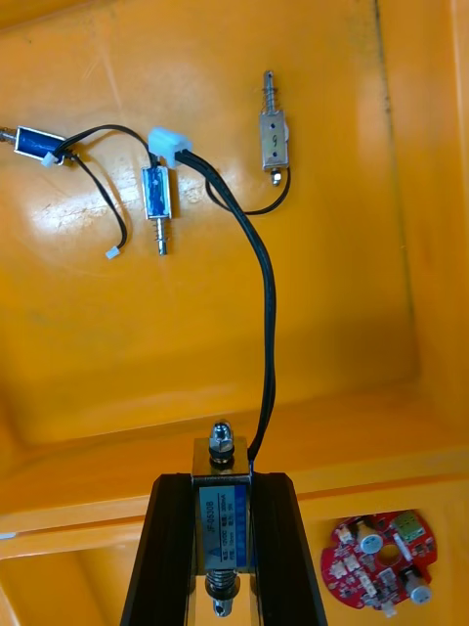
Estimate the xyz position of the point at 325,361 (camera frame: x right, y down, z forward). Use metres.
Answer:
(0.069, 0.039, 0.262)

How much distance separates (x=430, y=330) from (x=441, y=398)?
0.042 m

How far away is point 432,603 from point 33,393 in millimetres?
359

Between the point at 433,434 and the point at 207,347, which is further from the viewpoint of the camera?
the point at 207,347

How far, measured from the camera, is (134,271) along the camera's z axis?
0.254m

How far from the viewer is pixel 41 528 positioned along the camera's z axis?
9.28 inches

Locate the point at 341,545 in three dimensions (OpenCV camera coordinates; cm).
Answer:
(8.8, 18.2, 28.6)

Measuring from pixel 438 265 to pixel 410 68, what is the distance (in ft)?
0.327

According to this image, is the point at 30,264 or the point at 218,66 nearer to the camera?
the point at 218,66

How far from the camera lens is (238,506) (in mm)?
94

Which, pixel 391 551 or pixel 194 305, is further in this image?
pixel 391 551

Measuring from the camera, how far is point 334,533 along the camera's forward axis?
0.287 meters

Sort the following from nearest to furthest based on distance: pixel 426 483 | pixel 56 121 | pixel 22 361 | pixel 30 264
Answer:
pixel 426 483 → pixel 56 121 → pixel 30 264 → pixel 22 361

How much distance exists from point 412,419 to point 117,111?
25.5 cm

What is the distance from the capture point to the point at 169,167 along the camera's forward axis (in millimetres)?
234

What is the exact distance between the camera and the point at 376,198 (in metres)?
0.231

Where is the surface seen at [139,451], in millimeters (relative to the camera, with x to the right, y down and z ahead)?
(-60, 103, 266)

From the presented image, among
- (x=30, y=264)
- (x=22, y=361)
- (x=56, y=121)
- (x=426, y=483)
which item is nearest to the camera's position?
(x=426, y=483)

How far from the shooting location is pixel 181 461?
0.803 feet

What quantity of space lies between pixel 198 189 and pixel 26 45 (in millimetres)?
129

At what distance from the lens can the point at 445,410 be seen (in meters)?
0.224

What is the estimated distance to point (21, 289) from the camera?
262 mm
